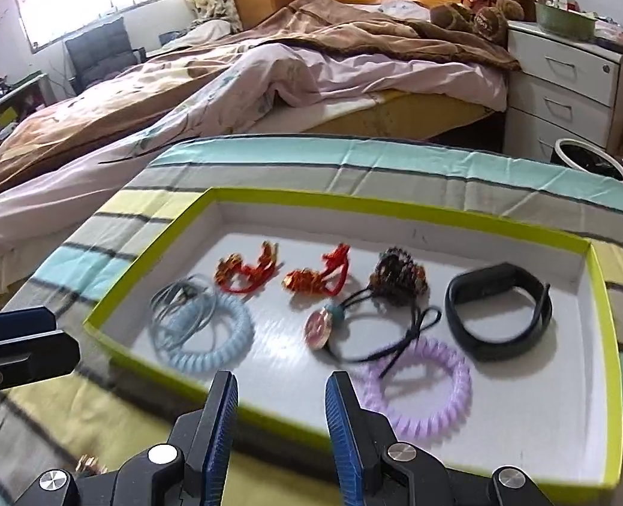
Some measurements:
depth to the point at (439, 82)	89.8 cm
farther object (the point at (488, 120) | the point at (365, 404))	the point at (488, 120)
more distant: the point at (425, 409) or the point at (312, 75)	the point at (312, 75)
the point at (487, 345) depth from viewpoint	16.2 cm
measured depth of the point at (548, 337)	17.4 cm
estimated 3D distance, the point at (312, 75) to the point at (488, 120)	74.4 cm
